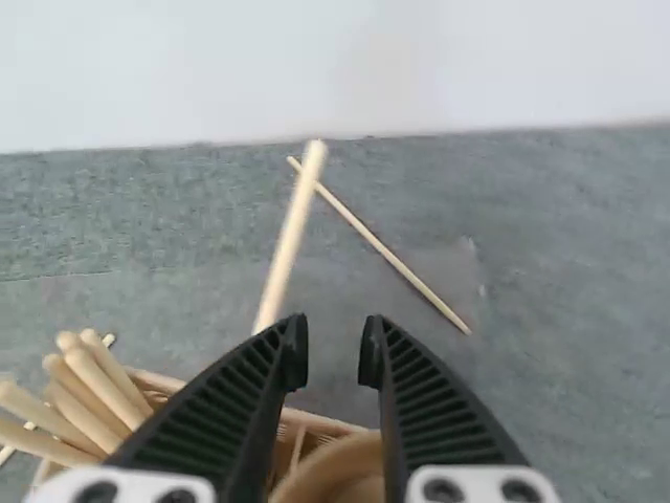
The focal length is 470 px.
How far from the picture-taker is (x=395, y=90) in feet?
1.240

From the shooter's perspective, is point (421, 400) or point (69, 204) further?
point (69, 204)

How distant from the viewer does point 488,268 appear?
1.171 feet

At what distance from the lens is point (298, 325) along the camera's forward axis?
5.06 inches

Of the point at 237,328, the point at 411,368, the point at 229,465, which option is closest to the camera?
the point at 229,465

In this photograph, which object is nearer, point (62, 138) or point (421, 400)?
point (421, 400)

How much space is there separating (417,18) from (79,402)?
30.0cm

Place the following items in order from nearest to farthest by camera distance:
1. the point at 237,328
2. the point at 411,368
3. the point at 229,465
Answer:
the point at 229,465 → the point at 411,368 → the point at 237,328

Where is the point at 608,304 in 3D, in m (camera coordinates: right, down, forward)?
(0.203, 0.041, 0.348)

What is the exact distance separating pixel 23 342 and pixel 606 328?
405 mm

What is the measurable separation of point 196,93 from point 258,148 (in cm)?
6.3

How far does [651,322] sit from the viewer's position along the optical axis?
343 mm

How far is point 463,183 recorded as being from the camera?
15.26 inches

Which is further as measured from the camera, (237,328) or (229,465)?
(237,328)

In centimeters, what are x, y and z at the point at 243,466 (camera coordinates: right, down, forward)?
(-1.5, 3.9, 8.5)

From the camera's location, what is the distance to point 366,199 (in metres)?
0.379

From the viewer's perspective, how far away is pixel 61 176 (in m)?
0.378

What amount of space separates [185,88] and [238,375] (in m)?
0.304

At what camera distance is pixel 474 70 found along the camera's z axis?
36.7 cm

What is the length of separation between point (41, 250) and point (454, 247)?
0.308 meters

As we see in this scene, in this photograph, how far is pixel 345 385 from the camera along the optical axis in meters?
0.317

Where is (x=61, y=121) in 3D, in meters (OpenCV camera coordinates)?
(-0.209, -0.099, 0.372)

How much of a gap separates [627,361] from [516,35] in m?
0.241
